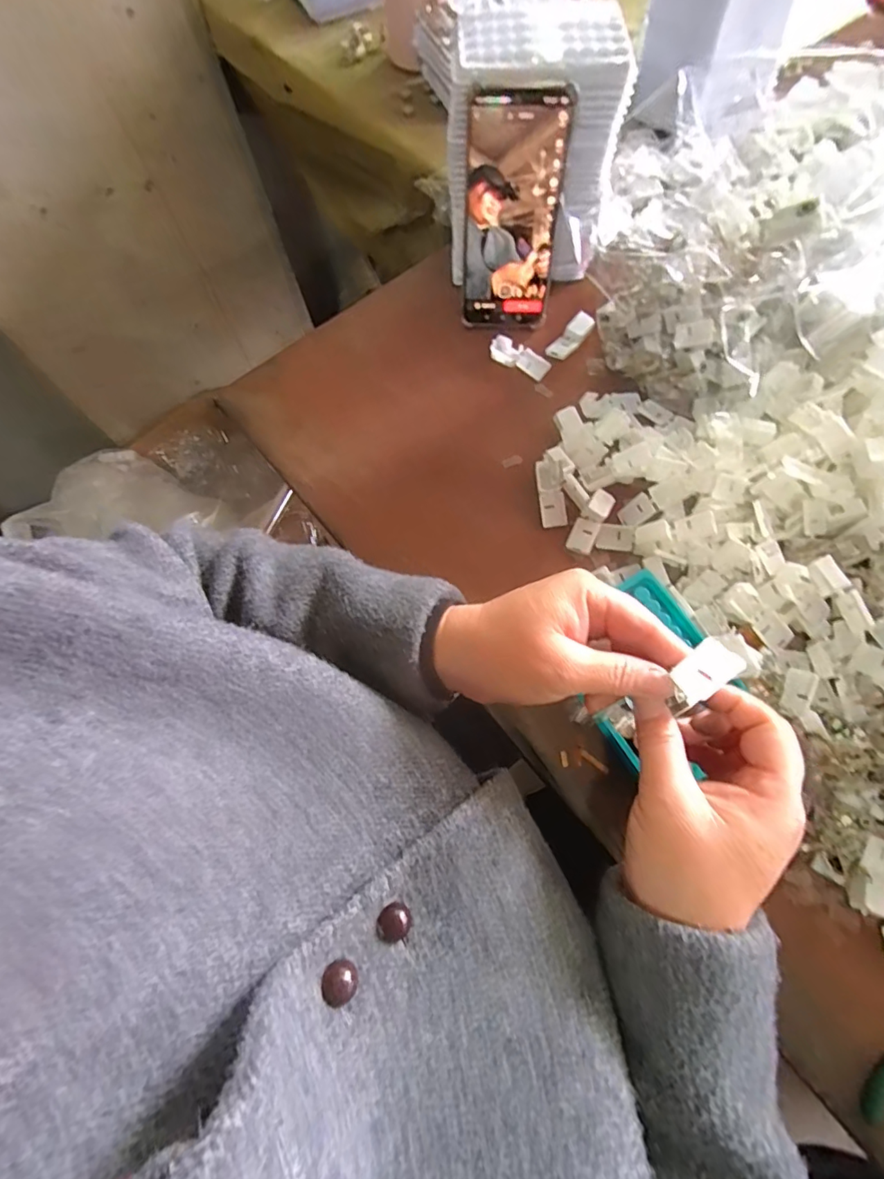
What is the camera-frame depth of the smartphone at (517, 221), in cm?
41.9
